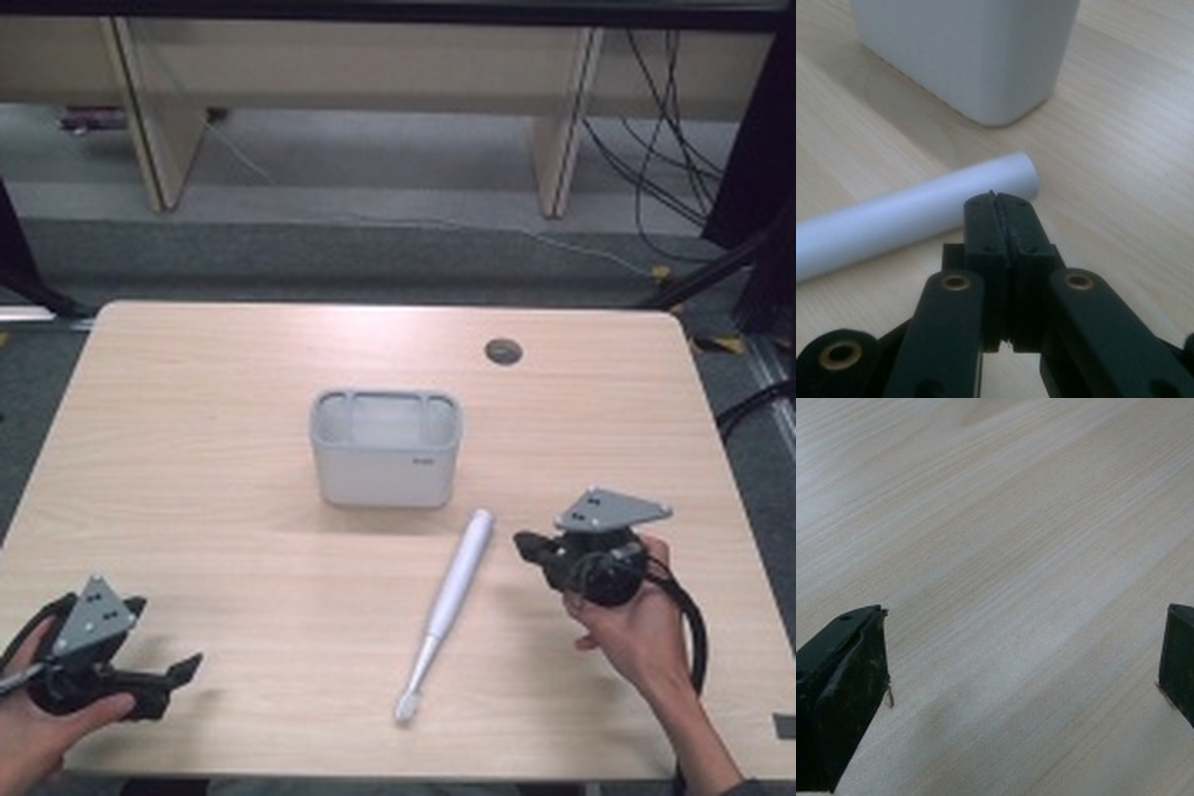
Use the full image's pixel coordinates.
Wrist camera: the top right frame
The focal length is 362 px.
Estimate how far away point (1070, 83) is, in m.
0.24
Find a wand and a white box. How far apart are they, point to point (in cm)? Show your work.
Wand: at (851, 231), depth ≈ 15.6 cm
White box: at (967, 50), depth ≈ 17.9 cm
Offset in the image plane ≈ 10.1 cm
Depth offset = 17.9 - 15.6 = 2.3 cm
Straight-line distance = sqrt(offset in the image plane^2 + depth offset^2) = sqrt(10.1^2 + 2.3^2) = 10.4 cm
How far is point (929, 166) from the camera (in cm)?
20.1
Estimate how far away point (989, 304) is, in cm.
7.7
